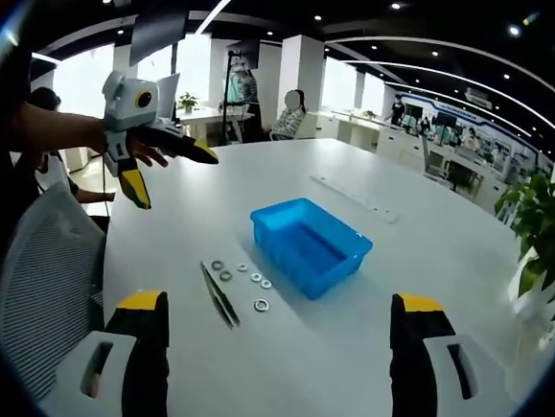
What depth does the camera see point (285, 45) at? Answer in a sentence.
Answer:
The estimated depth of point (285, 45) from the camera is 3424 mm.
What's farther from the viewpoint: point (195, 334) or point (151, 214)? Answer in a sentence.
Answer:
Of point (195, 334) and point (151, 214), the more distant from the viewpoint is point (151, 214).
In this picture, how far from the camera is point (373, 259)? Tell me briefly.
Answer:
Along the camera's viewing axis, point (373, 259) is 320 mm out.
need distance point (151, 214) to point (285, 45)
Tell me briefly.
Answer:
From point (151, 214) to point (285, 45) it is 4750 mm.
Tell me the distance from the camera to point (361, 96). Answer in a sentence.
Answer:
The distance from the camera to point (361, 96) comes out to 4791 mm.
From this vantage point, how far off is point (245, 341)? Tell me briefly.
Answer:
The z-distance from the camera to point (245, 341) is 191 mm.
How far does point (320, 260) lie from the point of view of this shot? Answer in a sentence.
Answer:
The estimated depth of point (320, 260) from the camera is 312 mm.
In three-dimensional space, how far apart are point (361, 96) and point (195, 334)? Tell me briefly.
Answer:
Straight-line distance, point (361, 96) to point (195, 334): 6216 mm.
